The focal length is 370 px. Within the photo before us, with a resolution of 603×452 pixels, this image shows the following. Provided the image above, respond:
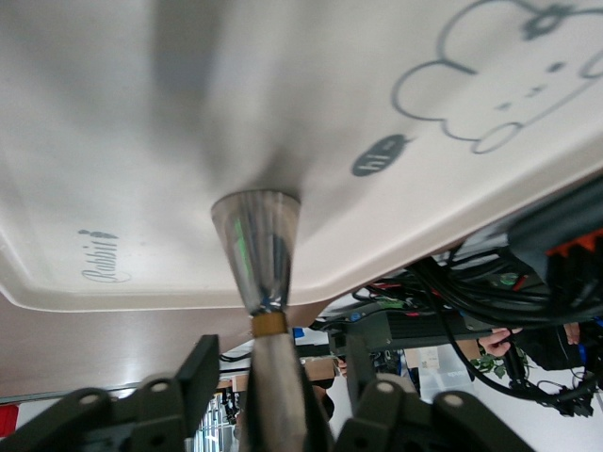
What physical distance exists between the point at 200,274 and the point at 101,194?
0.118 meters

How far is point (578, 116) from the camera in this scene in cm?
13.2

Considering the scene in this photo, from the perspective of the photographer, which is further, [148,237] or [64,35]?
[148,237]

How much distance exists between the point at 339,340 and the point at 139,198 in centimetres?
42.0

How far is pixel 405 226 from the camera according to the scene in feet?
0.699

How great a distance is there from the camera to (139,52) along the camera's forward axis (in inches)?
3.32

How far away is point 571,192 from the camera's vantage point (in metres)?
0.229

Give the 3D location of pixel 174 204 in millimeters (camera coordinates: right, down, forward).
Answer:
(-55, -11, 153)

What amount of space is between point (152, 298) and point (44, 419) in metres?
0.178

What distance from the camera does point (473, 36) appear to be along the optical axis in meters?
0.093

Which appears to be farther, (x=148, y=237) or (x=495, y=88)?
(x=148, y=237)

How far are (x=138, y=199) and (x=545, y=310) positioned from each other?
0.796ft

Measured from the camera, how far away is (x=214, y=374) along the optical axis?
0.154m

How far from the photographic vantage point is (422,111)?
0.389 ft

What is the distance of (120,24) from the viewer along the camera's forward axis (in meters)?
0.077

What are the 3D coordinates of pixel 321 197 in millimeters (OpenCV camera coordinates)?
(8, -15, 166)

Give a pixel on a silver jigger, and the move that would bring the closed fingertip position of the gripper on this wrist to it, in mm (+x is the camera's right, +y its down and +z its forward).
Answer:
(256, 250), offset (-9, -54, -16)

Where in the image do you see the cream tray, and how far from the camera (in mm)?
(141, 141), 113 mm

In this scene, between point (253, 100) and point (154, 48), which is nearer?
point (154, 48)
